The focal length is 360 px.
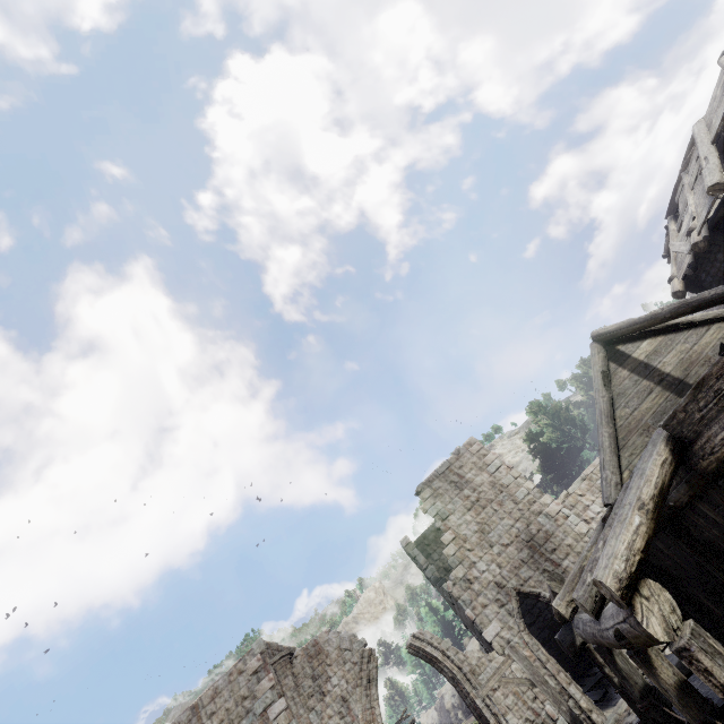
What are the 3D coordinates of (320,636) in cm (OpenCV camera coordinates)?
(-169, 1121, 1479)

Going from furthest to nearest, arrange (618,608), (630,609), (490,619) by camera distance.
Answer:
(490,619) → (618,608) → (630,609)

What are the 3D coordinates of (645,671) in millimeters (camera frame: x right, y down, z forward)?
(4330, 4727, 5531)

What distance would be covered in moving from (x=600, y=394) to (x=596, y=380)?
1.65 feet

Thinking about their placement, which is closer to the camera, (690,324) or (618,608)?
(618,608)

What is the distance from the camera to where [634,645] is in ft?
17.4

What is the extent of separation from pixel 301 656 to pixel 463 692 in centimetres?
624

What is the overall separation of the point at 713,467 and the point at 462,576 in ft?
41.0

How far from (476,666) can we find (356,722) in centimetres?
467

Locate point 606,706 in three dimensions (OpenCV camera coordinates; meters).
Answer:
(8.61, 12.11, 12.73)

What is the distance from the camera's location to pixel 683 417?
484cm

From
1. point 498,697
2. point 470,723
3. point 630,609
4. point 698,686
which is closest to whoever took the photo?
point 630,609

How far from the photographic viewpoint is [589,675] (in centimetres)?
1549

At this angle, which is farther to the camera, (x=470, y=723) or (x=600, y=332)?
(x=470, y=723)

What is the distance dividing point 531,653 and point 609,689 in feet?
12.5

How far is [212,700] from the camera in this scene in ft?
45.8

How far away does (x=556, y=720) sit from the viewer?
457 inches

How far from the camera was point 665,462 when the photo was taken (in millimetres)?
5055

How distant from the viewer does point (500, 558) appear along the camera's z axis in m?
15.0

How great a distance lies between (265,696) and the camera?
13.6 metres

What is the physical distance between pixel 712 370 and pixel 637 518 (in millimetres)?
2076

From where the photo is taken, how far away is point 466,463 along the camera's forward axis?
1806 centimetres

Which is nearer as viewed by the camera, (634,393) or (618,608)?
(618,608)
